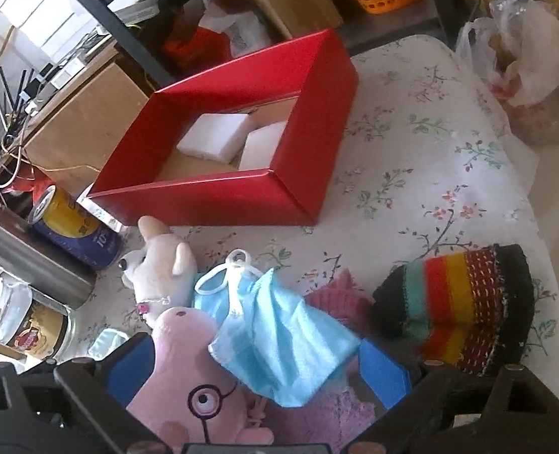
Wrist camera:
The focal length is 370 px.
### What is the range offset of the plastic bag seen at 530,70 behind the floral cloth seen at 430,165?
8.2 centimeters

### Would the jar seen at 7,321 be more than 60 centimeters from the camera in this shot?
No

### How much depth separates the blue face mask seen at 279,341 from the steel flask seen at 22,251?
17.2 centimeters

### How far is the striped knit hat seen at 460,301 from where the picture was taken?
16.4 centimeters

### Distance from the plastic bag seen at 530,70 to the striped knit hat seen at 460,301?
36.4 centimeters

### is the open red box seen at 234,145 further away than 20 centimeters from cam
Yes

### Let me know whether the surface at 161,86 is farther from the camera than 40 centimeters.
Yes

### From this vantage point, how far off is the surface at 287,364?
16.7 centimeters

